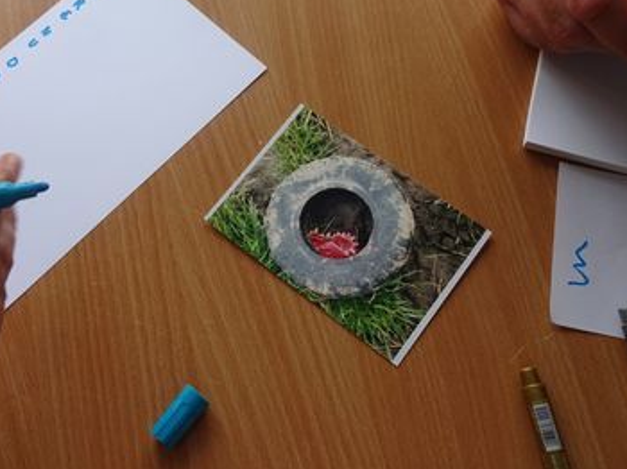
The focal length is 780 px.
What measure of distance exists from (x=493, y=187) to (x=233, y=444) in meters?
0.30

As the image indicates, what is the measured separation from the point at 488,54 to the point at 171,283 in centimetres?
36

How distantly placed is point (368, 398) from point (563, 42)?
1.17 feet

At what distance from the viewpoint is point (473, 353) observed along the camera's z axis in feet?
2.07

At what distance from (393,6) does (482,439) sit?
1.27 feet

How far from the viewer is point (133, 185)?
651 mm

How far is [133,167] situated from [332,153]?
172 mm

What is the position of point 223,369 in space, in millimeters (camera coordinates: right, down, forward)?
(-71, 105, 612)

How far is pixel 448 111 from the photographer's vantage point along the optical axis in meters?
0.70

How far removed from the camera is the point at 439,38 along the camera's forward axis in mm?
724

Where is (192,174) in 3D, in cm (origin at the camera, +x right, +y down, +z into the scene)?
(-10, -5, 66)

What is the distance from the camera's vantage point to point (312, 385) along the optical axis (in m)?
0.62

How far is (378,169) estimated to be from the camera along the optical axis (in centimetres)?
67

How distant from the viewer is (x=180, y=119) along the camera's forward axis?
0.67 metres

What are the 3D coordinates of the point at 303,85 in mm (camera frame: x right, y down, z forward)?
(-9, -134, 695)

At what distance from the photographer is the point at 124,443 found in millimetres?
589

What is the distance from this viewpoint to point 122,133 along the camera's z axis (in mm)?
666

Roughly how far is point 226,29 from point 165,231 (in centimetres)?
20
